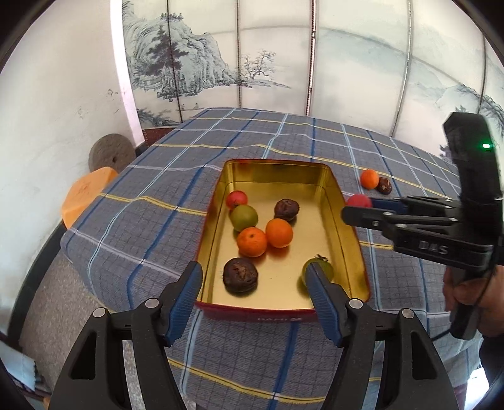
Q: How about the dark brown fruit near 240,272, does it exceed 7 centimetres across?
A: no
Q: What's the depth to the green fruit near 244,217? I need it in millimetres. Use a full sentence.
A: The green fruit near 244,217 has a depth from the camera of 246 millimetres.
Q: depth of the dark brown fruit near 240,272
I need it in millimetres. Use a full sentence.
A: In camera coordinates, the dark brown fruit near 240,272 has a depth of 195 millimetres.
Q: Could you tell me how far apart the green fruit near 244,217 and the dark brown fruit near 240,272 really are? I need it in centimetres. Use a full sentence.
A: The real-world distance between the green fruit near 244,217 and the dark brown fruit near 240,272 is approximately 7.6 centimetres.
